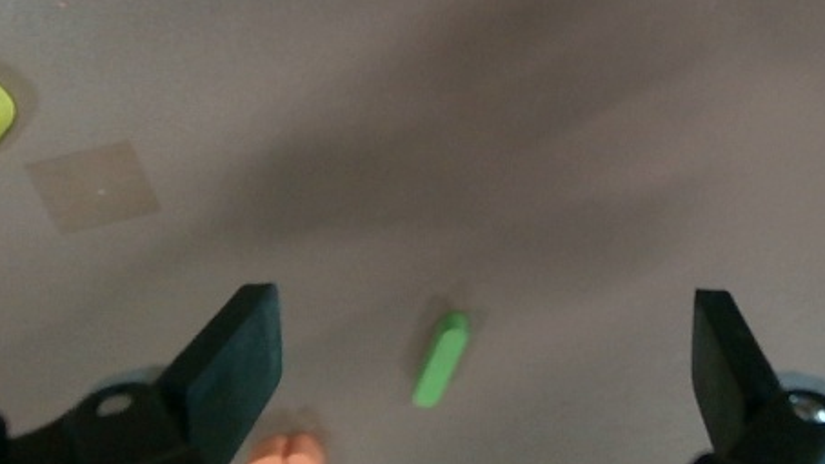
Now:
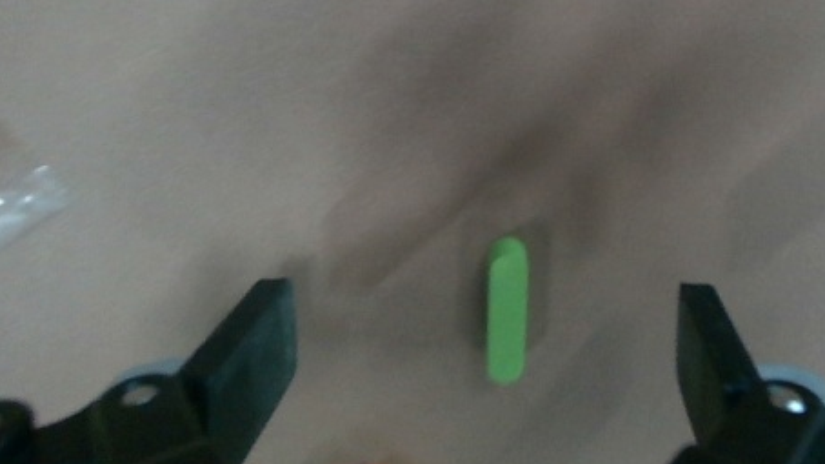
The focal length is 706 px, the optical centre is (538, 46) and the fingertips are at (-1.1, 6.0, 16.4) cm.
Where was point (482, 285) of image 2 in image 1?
[428, 342]
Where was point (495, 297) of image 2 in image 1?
[437, 353]
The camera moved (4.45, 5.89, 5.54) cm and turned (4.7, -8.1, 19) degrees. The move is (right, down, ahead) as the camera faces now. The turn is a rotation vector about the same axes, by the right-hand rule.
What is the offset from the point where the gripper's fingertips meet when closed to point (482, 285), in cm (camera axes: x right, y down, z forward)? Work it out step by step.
Match in image 1: (428, 342)
Lens distortion: small
With the camera's turn undone = (428, 342) rotated by (-4.7, 8.1, -19) degrees = (640, 415)
Shift in x = 640 - 482 = 158 px
Pixels from centre = 640 - 538 = 102 px
Depth = (focal length * move right - pixels from centre * move ahead) / shift = (706 * 4.45 - 102 * 5.54) / 158 = (3141.7 - 565.08) / 158 = 2576.62 / 158 = 16.3 cm
Right of the camera = (x - centre x) * depth / focal length = (482 - 538) * 16.3 / 706 = -1.3 cm
Down from the camera = (y - centre y) * depth / focal length = (285 - 46) * 16.3 / 706 = 5.5 cm
From the fingertips = (right, down, depth) - fingertips = (-1.3, 5.5, 16.3) - (-1.1, 6.0, 16.4) = (-0.2, -0.5, -0.1) cm
Between the fingers? yes
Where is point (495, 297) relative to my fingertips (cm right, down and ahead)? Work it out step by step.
Match in image 1: (437, 353)
Lens distortion: small
With the camera's turn undone = (437, 353) rotated by (-4.7, 8.1, -19) degrees = (653, 424)
Shift in x = 653 - 495 = 158 px
Pixels from centre = 653 - 538 = 115 px
Depth = (focal length * move right - pixels from centre * move ahead) / shift = (706 * 4.45 - 115 * 5.54) / 158 = (3141.7 - 637.1) / 158 = 2504.6 / 158 = 15.9 cm
Right of the camera = (x - centre x) * depth / focal length = (495 - 538) * 15.9 / 706 = -1.0 cm
Down from the camera = (y - centre y) * depth / focal length = (297 - 46) * 15.9 / 706 = 5.7 cm
From the fingertips = (right, down, depth) - fingertips = (-1.0, 5.7, 15.9) - (-1.1, 6.0, 16.4) = (0.1, -0.3, -0.5) cm
Between the fingers? yes
